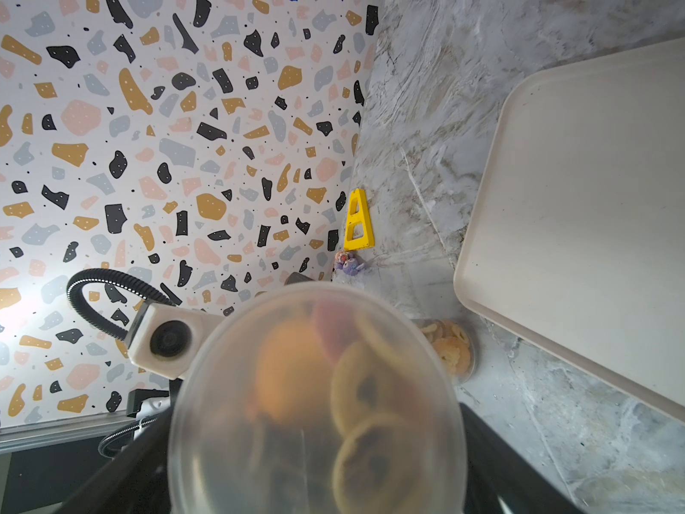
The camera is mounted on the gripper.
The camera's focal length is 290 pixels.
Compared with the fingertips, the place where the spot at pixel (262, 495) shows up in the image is lower.
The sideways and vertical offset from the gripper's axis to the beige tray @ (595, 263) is 26.5 centimetres to the right and 4.1 centimetres down.
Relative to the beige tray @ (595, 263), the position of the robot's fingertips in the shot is lower.
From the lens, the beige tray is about 27.5 centimetres away.
